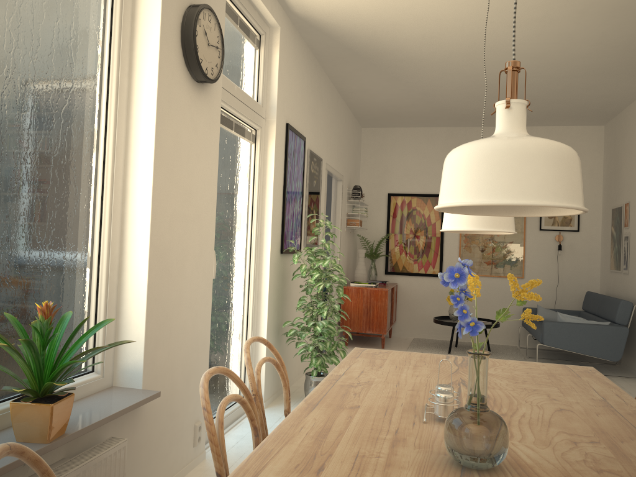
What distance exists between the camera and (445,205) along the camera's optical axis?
2.75ft

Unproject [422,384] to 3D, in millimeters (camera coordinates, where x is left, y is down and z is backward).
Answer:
(-313, 450, -1648)

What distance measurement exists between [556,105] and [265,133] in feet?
12.8

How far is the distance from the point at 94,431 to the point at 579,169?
1883mm

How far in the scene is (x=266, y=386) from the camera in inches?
156

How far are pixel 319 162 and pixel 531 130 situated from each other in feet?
11.6

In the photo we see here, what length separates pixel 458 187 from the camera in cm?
82

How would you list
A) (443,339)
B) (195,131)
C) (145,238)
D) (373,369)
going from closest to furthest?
1. (373,369)
2. (145,238)
3. (195,131)
4. (443,339)

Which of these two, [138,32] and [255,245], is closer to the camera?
[138,32]

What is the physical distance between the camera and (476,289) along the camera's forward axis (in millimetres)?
1108

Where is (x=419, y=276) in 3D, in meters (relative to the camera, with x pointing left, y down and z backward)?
(-1.40, 0.58, -7.57)

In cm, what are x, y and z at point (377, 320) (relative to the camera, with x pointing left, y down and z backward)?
(-70, 100, -639)

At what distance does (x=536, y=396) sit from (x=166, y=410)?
1.67m

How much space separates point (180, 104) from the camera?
2.56 metres

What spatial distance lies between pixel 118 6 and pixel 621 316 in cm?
530

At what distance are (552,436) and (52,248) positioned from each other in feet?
5.69

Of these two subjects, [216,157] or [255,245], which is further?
[255,245]

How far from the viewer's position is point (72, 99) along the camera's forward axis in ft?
6.87

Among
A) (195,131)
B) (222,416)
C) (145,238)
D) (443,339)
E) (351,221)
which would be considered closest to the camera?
(222,416)

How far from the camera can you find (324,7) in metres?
3.98

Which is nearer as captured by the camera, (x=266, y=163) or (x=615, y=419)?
(x=615, y=419)

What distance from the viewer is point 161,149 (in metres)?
2.40

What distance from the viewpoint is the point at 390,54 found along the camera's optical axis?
487 cm
